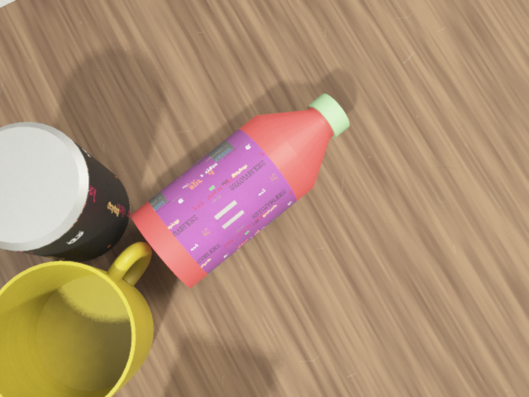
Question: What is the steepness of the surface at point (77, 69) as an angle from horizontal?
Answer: about 0°

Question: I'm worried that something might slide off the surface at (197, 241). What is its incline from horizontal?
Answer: about 27°

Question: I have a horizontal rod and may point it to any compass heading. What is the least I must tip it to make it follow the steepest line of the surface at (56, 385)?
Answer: about 85°

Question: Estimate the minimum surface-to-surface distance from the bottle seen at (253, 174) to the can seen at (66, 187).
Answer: about 0.9 centimetres

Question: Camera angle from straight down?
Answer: about 10°

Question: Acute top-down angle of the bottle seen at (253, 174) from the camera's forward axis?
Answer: about 51°

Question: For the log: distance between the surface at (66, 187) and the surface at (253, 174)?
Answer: about 11.4 centimetres

